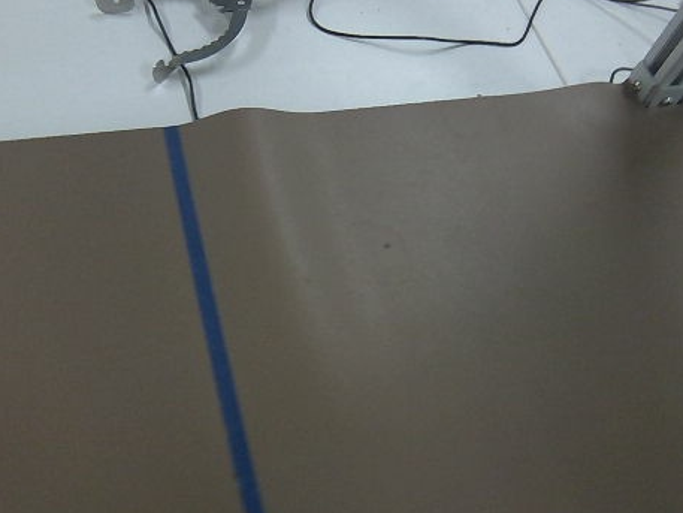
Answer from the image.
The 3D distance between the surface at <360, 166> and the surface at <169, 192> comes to 12.9 centimeters.
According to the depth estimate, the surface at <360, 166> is 47.9 centimeters from the camera.
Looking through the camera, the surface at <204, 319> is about 40.6 centimeters away.
